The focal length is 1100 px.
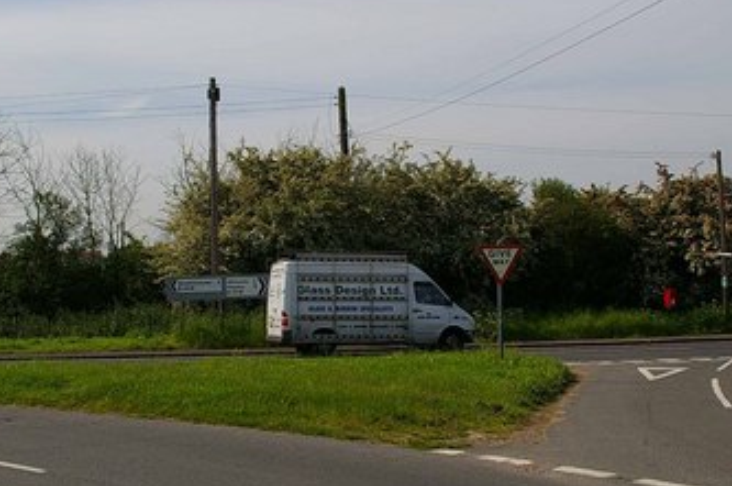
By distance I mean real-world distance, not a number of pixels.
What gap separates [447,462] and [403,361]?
32.6 feet

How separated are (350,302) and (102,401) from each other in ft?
43.7

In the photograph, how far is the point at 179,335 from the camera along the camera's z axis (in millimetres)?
35468

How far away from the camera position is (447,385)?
17.9 meters

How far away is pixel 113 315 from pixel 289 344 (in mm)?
11884

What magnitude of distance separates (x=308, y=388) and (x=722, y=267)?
33.4 m

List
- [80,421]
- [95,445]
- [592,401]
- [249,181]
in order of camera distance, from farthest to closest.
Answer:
[249,181]
[592,401]
[80,421]
[95,445]

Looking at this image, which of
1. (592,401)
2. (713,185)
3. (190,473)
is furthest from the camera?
(713,185)

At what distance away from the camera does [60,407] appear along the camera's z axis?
17.7 meters

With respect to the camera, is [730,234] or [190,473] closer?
[190,473]

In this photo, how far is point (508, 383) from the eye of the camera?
1880cm

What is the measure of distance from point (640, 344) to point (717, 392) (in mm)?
18752

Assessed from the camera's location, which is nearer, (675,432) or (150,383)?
(675,432)

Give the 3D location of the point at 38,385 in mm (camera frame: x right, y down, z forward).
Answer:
(-5822, 2544, 19241)

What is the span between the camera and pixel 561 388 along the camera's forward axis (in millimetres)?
21382

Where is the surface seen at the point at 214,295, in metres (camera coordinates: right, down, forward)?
(-5.03, 1.75, 36.29)

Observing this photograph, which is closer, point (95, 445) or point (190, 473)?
point (190, 473)

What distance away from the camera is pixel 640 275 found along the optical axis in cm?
4936

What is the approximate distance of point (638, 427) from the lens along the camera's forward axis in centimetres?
1561

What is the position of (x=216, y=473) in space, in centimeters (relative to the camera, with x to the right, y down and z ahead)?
(-152, 235, 1113)

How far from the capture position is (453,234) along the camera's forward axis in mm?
44442

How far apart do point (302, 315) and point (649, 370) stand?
9.05 m

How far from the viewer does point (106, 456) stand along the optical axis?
12.2 metres
